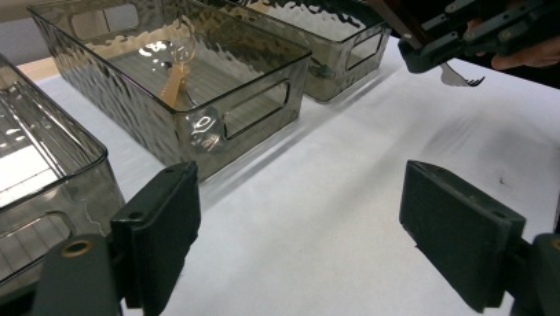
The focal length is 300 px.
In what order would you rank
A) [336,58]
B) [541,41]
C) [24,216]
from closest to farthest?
[24,216], [541,41], [336,58]

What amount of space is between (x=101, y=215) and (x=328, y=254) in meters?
0.153

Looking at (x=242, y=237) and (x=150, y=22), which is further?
(x=150, y=22)

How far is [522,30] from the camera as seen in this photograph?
0.683 ft

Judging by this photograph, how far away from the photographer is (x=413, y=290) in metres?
0.202

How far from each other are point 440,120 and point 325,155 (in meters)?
0.166

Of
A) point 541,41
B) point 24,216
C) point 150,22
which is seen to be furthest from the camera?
point 150,22

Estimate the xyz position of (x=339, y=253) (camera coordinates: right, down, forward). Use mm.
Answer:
(43, 70, 218)

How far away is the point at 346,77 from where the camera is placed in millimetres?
365

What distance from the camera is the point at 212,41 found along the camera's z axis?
0.372m

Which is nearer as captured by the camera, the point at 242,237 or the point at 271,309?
the point at 271,309

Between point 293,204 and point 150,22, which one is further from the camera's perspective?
point 150,22

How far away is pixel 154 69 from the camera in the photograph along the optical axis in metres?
0.378

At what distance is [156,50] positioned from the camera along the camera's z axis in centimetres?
41.5

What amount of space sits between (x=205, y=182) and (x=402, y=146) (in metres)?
0.203

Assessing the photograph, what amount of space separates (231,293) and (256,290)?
0.052ft

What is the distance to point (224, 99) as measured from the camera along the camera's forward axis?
0.714ft

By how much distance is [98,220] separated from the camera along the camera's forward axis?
0.181m

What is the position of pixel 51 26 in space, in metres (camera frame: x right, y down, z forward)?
(-0.218, -0.125, 0.281)

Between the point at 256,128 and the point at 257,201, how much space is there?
68 mm

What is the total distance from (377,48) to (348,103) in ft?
0.318

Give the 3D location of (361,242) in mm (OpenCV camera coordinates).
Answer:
(62, 64, 226)

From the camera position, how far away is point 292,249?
21.7cm
